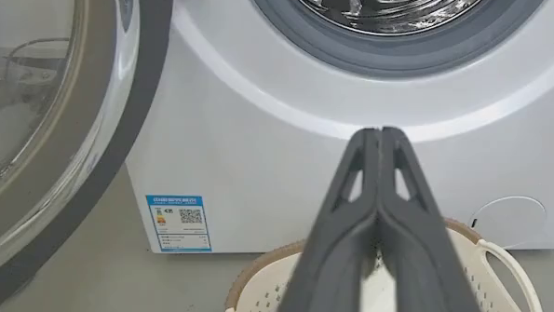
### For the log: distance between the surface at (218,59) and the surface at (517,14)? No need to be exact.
32 cm

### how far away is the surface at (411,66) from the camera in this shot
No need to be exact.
49 cm

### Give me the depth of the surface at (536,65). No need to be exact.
46 cm

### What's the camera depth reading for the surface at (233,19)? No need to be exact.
48 cm

